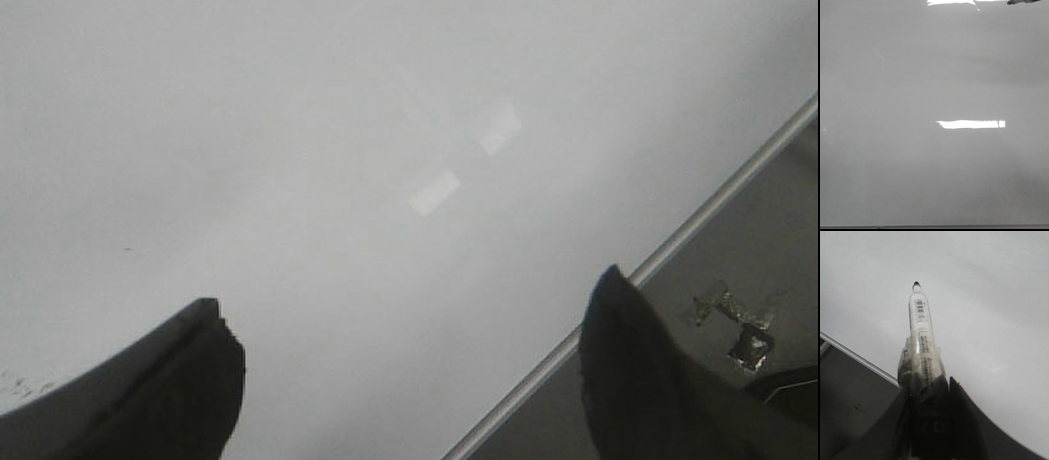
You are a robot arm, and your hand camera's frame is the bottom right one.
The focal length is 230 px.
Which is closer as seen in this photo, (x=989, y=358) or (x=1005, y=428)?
(x=989, y=358)

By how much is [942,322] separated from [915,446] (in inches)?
12.22

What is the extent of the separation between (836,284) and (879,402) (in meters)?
0.844

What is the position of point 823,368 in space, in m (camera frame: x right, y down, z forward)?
(-0.608, 0.126, 1.281)

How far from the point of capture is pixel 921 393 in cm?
10.4

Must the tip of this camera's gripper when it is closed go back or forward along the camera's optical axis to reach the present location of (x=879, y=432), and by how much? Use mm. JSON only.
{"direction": "back", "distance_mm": 43}

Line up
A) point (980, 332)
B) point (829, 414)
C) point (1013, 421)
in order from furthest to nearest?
point (829, 414) → point (1013, 421) → point (980, 332)

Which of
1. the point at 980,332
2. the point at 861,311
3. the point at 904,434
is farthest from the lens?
the point at 861,311

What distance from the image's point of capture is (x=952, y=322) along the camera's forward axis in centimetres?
36.2

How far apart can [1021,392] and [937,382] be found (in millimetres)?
278

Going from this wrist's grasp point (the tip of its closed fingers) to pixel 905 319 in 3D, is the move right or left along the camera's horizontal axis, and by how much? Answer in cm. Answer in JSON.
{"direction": "left", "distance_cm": 4.9}

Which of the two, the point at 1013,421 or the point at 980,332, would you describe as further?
the point at 1013,421

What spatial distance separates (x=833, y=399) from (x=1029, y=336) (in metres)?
1.136

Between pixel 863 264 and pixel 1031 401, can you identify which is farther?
pixel 863 264

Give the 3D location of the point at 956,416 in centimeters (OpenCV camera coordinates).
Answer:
(0.8, 2.6, 9.0)

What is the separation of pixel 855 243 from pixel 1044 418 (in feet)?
1.329

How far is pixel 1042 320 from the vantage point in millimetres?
297

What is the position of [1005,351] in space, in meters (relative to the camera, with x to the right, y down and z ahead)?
(0.101, 0.008, 0.339)

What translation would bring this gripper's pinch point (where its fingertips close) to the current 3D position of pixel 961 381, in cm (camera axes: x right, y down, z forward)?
(4.6, 3.1, 28.5)

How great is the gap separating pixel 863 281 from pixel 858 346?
5.85 inches

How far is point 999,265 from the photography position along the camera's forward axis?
29.4 centimetres

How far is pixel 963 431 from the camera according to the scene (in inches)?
2.99

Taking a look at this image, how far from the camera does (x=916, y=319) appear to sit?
18.6 centimetres

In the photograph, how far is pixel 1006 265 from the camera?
290mm

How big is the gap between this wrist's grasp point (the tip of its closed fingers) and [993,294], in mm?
232

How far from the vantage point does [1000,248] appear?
28.5 centimetres

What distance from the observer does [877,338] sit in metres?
0.461
